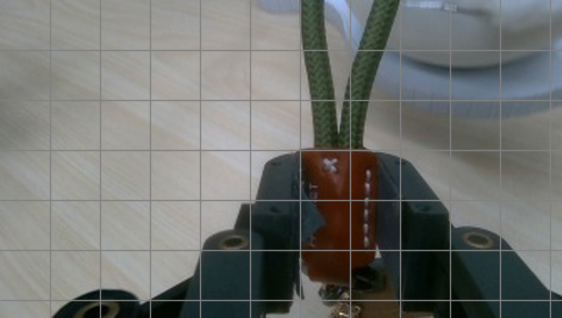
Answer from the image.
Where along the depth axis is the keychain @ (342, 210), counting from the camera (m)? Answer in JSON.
{"result_m": 0.083}
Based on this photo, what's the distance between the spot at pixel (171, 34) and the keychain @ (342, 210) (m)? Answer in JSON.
{"result_m": 0.271}
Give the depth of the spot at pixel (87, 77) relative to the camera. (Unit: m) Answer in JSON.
{"result_m": 0.299}
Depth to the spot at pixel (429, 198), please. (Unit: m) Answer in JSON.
{"result_m": 0.071}
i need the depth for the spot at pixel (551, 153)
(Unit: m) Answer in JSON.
{"result_m": 0.171}
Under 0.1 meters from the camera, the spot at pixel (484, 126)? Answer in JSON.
{"result": false}
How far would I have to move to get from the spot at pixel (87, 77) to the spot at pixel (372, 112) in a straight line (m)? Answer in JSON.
{"result_m": 0.229}
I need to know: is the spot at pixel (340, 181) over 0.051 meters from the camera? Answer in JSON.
{"result": true}
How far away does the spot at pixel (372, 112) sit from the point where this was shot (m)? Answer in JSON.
{"result_m": 0.212}
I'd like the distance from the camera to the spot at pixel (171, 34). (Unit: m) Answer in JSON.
{"result_m": 0.306}
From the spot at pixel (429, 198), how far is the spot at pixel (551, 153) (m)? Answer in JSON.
{"result_m": 0.145}
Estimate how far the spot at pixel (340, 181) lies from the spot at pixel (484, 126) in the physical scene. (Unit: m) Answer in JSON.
{"result_m": 0.145}
